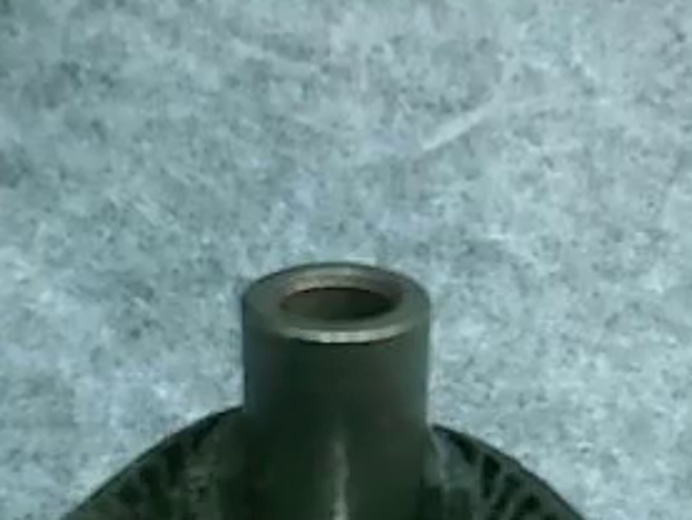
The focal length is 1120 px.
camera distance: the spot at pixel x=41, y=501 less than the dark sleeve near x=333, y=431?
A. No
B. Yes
A. No

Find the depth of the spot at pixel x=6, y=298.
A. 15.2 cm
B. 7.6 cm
A. 15.2 cm

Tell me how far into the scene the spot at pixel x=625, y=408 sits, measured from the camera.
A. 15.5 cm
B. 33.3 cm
A. 15.5 cm

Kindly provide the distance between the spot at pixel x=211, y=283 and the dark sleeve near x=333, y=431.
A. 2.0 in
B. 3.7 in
A. 2.0 in

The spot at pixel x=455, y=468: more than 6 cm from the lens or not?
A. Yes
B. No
A. Yes

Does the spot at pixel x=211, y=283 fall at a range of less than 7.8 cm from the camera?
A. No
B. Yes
A. No

